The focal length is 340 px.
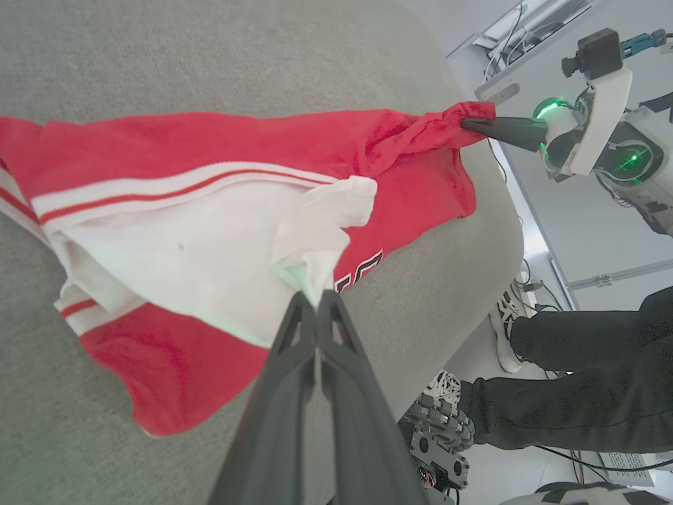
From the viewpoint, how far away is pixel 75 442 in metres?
0.138

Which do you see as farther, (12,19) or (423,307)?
(423,307)

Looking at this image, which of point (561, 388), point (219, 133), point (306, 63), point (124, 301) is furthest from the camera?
point (561, 388)

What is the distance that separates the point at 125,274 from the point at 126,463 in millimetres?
98

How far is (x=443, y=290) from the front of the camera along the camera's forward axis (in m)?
0.387

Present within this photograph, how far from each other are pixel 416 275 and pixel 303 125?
185 mm

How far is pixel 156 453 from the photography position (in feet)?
0.520

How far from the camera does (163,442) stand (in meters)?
0.161

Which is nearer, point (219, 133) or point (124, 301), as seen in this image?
point (124, 301)

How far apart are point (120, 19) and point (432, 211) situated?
305mm

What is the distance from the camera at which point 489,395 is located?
2.526ft

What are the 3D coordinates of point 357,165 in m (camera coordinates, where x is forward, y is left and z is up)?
(0.278, -0.017, 0.069)

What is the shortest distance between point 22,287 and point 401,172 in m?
0.304

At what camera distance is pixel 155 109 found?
0.668ft

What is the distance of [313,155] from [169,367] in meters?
0.168

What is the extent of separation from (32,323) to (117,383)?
0.045 meters

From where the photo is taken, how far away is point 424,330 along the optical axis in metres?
0.346

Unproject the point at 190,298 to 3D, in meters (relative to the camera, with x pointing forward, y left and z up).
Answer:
(0.126, 0.055, -0.017)

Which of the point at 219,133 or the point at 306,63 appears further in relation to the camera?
the point at 306,63

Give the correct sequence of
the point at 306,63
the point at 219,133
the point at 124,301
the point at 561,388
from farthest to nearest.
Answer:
the point at 561,388, the point at 306,63, the point at 219,133, the point at 124,301

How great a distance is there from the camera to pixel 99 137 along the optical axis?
0.493 feet

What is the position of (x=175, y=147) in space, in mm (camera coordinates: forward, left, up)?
(174, 82, 54)

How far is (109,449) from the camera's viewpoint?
0.478 ft
